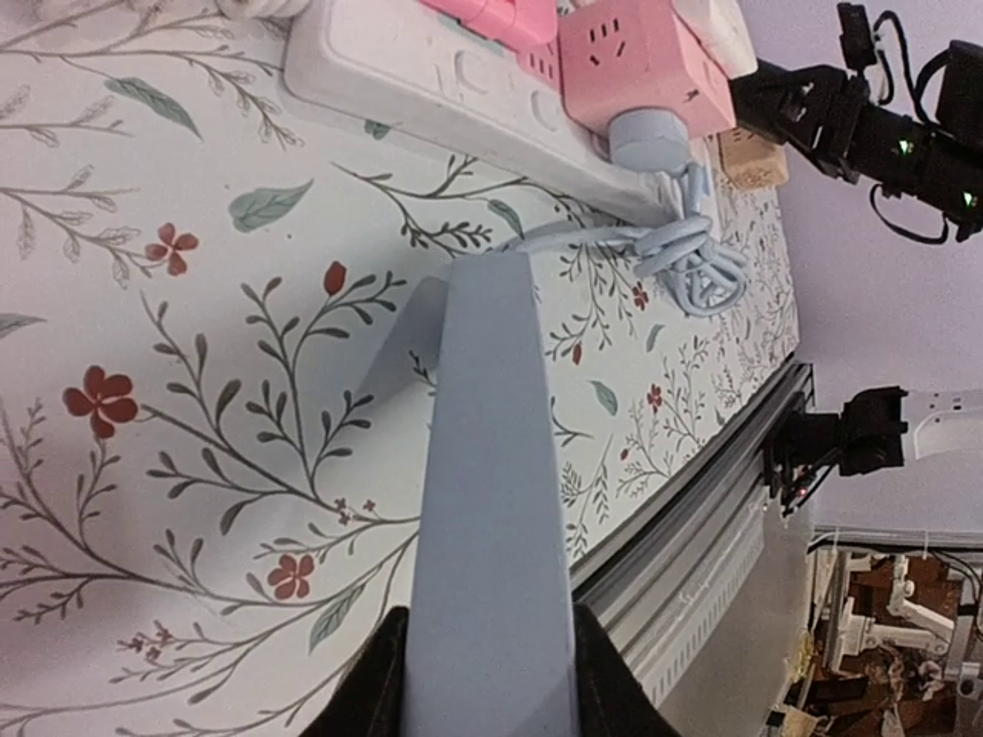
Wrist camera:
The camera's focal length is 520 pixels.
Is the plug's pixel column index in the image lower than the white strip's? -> No.
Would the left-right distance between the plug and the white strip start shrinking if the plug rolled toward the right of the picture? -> No.
